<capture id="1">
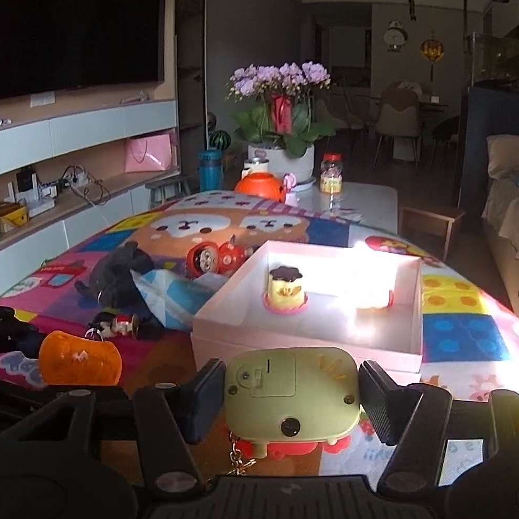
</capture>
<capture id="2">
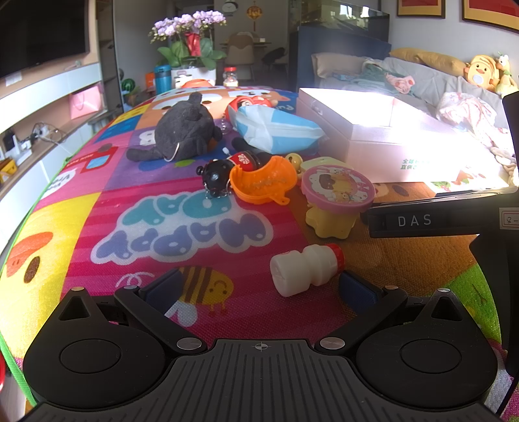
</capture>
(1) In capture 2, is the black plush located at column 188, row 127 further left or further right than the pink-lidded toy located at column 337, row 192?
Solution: left
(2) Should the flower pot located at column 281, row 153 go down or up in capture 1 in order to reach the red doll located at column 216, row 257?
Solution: down
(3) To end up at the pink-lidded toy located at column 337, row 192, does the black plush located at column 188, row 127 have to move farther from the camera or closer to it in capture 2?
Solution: closer
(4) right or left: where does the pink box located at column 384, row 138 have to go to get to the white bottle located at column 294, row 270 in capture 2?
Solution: left
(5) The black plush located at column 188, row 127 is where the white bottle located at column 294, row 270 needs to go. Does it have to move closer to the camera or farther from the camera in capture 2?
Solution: farther
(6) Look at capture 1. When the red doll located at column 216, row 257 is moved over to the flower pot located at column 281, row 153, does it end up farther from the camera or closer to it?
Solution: farther
